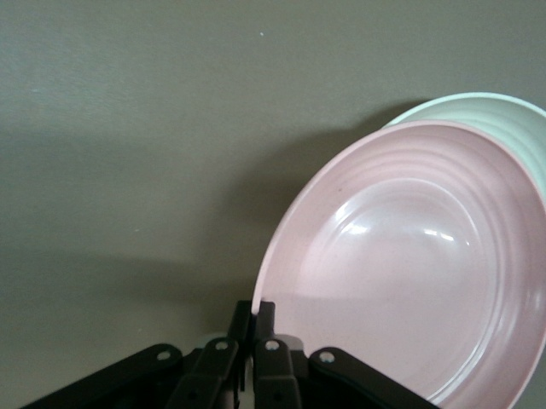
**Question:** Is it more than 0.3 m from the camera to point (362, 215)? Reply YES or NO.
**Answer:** NO

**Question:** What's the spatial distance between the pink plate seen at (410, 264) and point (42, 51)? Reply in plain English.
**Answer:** My estimate is 0.238 m.

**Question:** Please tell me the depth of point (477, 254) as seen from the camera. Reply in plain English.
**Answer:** It's 0.196 m away.

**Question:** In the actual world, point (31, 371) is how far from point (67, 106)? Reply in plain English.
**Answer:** ~0.169 m

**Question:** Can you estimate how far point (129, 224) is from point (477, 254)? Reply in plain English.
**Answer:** approx 0.211 m

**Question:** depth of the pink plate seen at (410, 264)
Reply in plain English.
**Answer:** About 0.193 m from the camera.

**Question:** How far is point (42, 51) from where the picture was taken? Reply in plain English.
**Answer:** It's 0.179 m away.

